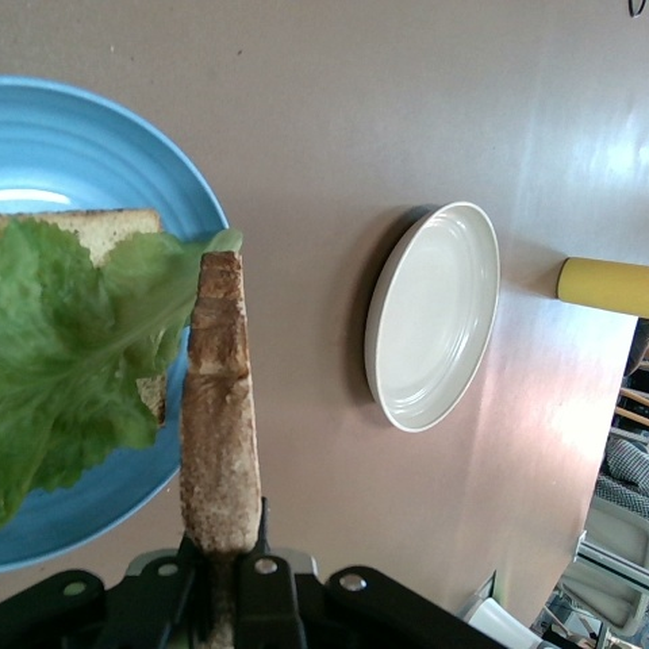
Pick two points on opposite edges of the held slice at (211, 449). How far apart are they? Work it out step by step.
True size ≈ 1.9 cm
Endpoints: (181, 451), (257, 447)
Size in the image = sqrt((257 - 181)^2 + (451 - 447)^2) = 76 px
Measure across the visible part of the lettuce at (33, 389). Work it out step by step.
True size ≈ 11.1 cm
Endpoints: (33, 218), (33, 491)
Size in the image = 491 - 218 = 273 px
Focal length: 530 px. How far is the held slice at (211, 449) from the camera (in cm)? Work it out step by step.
Distance = focal length * true size / size in the image = 530 * 1.9 / 76 = 13.2 cm
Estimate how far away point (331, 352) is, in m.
0.391
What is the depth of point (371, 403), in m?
0.447
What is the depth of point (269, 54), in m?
0.287
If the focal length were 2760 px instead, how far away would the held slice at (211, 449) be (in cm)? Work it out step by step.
Distance = focal length * true size / size in the image = 2760 * 1.9 / 76 = 69.0 cm
